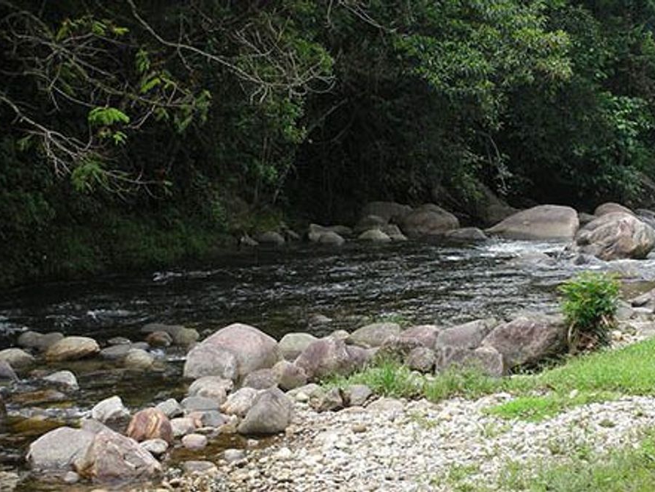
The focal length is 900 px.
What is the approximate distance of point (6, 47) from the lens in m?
11.0

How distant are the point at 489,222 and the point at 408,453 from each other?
18.5 metres

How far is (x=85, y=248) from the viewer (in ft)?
52.8

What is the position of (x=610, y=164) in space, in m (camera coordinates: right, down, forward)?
(8.35, -2.41, 26.08)

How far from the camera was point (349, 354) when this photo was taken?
9438 millimetres

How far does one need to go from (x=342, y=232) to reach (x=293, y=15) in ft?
25.9

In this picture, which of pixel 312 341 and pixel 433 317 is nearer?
pixel 312 341

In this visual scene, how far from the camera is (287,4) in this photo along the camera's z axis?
13.6m

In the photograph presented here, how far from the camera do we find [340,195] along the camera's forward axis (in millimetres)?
23888

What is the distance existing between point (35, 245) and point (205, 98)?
5.56 meters

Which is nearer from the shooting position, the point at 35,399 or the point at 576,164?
the point at 35,399

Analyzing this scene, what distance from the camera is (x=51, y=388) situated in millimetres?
9169

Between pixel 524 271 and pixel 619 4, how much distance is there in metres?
13.9

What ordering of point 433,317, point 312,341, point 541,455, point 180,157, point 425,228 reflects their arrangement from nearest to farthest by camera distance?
point 541,455 → point 312,341 → point 433,317 → point 180,157 → point 425,228

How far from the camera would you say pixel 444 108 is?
69.7 feet

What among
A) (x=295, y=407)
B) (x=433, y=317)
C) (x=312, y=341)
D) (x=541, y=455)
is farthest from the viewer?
(x=433, y=317)

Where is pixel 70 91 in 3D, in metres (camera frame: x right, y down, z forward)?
(-2.82, -1.70, 10.02)

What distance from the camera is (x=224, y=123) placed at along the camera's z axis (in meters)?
15.8

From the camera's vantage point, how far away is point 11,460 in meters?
7.14

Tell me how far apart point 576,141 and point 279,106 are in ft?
39.9

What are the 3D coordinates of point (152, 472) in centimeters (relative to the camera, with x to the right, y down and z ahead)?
(-130, 168, 675)

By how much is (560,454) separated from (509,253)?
12.6m

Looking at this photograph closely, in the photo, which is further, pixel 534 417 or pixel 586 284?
pixel 586 284
